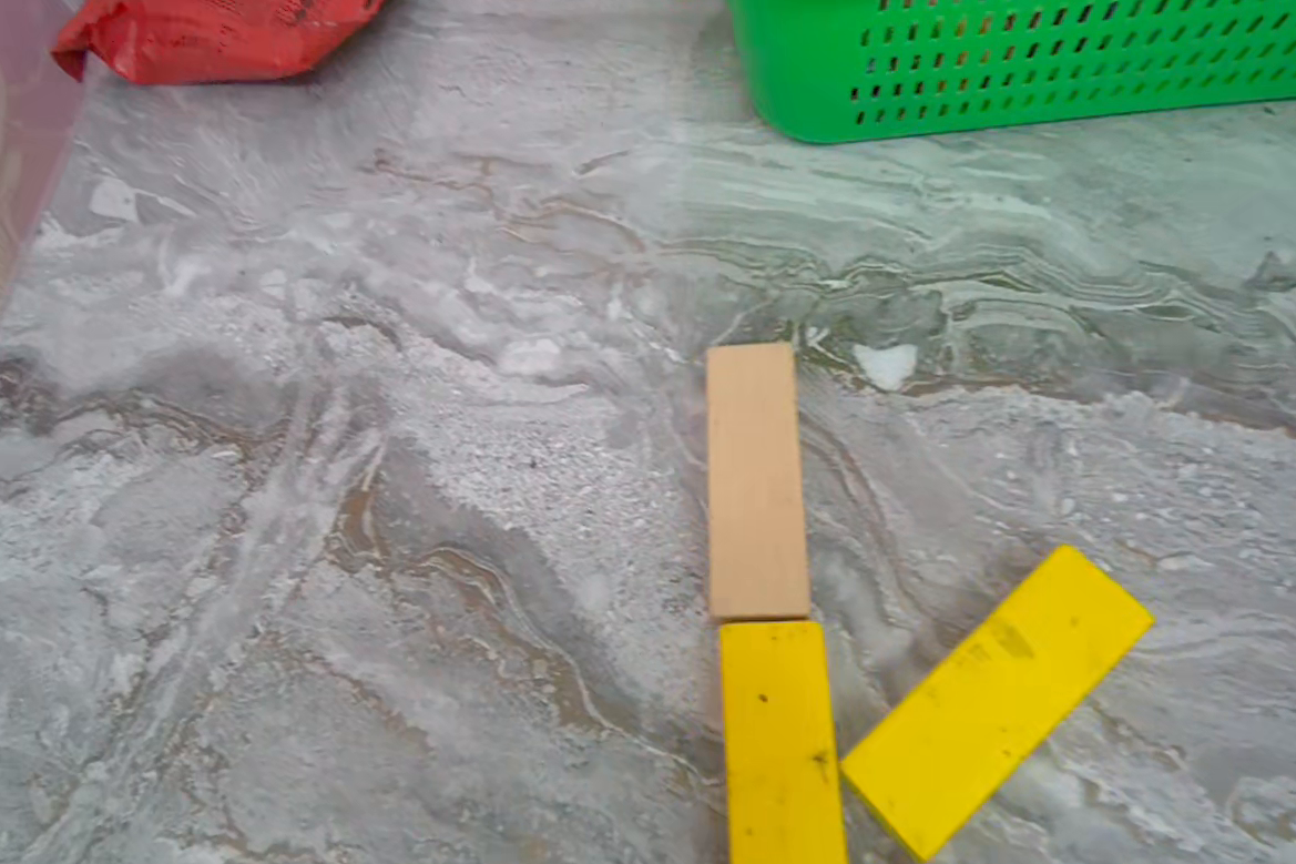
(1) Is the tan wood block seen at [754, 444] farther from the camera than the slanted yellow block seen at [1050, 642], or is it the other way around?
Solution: the tan wood block
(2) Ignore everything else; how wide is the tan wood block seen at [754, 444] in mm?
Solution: 28 mm
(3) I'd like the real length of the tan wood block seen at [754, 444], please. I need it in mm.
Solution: 89 mm
